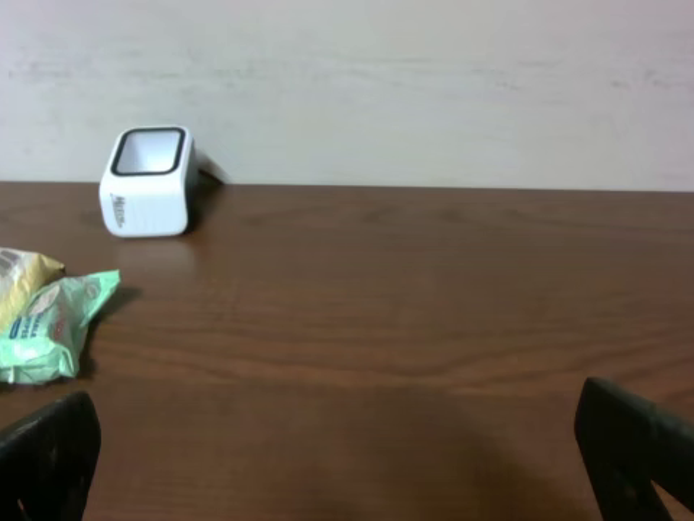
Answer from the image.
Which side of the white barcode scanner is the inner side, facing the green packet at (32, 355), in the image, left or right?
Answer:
left
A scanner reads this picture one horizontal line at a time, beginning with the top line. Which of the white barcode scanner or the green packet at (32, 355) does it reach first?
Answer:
the white barcode scanner
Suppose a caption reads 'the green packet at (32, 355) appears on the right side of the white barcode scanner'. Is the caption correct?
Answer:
no
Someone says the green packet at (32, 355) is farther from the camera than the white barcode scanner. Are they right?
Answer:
no
